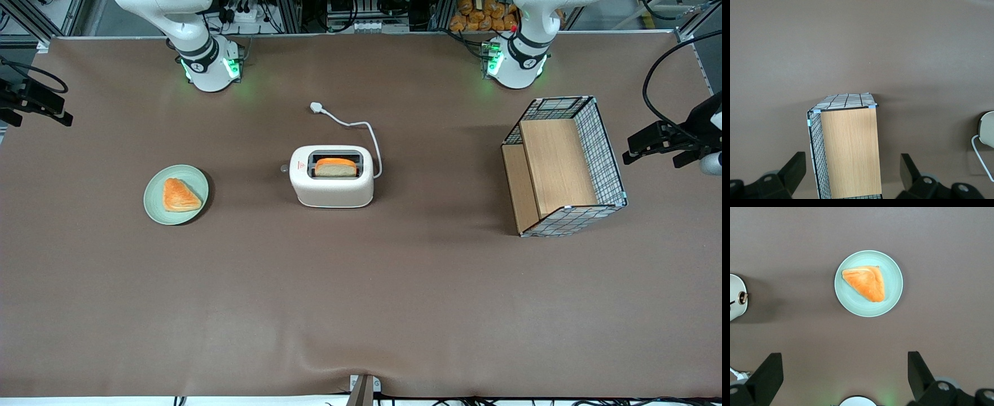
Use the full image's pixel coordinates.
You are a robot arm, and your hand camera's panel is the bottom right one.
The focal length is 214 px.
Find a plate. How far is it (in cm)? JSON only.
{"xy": [854, 300], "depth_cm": 64.8}
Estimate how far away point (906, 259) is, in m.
0.63
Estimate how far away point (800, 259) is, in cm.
63.9
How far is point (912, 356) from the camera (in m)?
0.13
